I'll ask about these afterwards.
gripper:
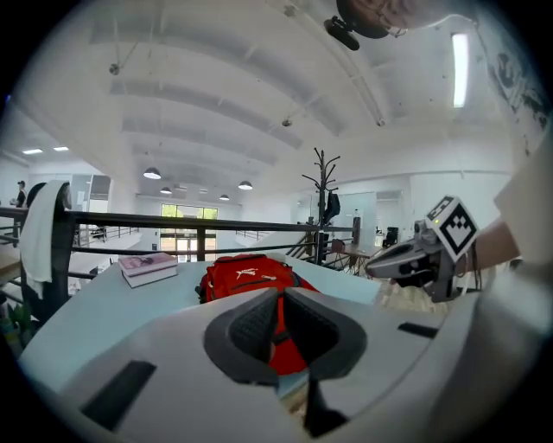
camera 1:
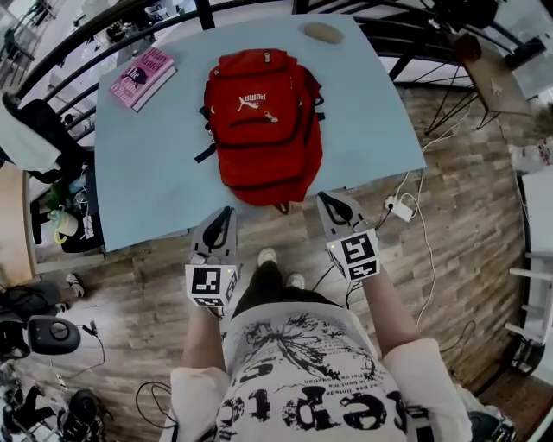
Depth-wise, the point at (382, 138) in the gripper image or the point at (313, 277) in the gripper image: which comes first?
the point at (313, 277) in the gripper image

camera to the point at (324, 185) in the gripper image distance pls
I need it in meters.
approx. 1.16 m

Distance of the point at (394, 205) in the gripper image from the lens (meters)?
approx. 4.15 m

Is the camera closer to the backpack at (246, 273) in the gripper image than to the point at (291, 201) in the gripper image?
yep

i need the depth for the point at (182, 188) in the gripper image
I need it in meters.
approx. 5.42 m

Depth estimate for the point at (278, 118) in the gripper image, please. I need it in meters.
approx. 2.94 m

